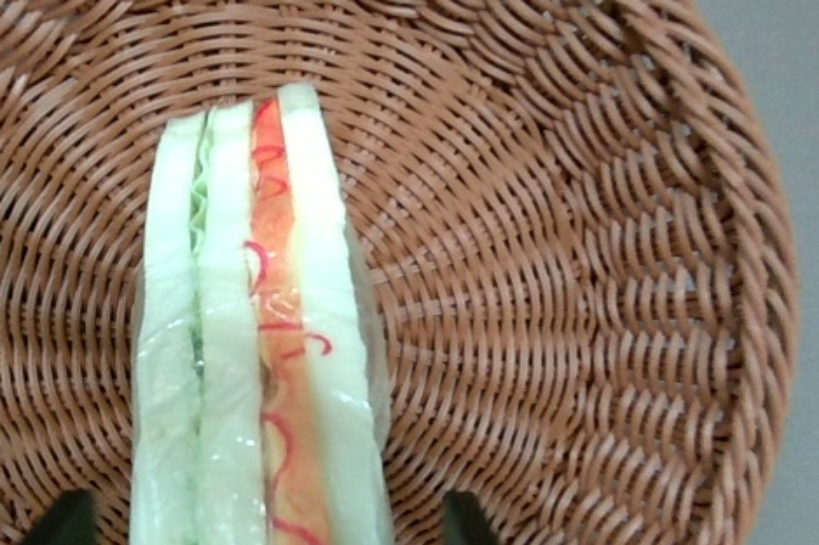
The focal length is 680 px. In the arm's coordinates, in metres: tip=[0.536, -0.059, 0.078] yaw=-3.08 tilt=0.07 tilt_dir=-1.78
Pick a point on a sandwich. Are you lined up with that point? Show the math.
Sandwich: at (259, 409)
Going straight down, the gripper lands at: (274, 510)
Offset right in the picture ≈ -0.001 m
Offset up in the picture ≈ 0.033 m
Picture right, in the arm's axes = (cos(yaw), sin(yaw)) = (cos(-3.08), sin(-3.08)) = (-0.998, -0.062)
Picture up, in the arm's axes = (-sin(yaw), cos(yaw)) = (0.062, -0.998)
Move = offset right · picture right + offset up · picture up = -0.001 · (-0.998, -0.062) + 0.033 · (0.062, -0.998) = (0.003, -0.033) m
Goal = tip + move = (0.536, -0.059) + (0.003, -0.033) = (0.539, -0.092) m
Length of the move = √(0.003² + (-0.033)²) = 0.033 m
Lined up (within 0.02 m)? 0.033 ≥ 0.02, so no
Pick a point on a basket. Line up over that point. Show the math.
Basket: at (599, 268)
Going straight down, the gripper lands at: (274, 510)
Offset right in the picture ≈ 0.105 m
Offset up in the picture ≈ 0.054 m
Picture right, in the arm's axes = (cos(yaw), sin(yaw)) = (cos(-3.08), sin(-3.08)) = (-0.998, -0.062)
Picture up, in the arm's axes = (-sin(yaw), cos(yaw)) = (0.062, -0.998)
Move = offset right · picture right + offset up · picture up = 0.105 · (-0.998, -0.062) + 0.054 · (0.062, -0.998) = (-0.101, -0.060) m
Goal = tip + move = (0.536, -0.059) + (-0.101, -0.060) = (0.435, -0.119) m
Length of the move = √((-0.101)² + (-0.060)²) = 0.117 m
Already lined up (within 0.02 m)? 0.117 ≥ 0.02, so no
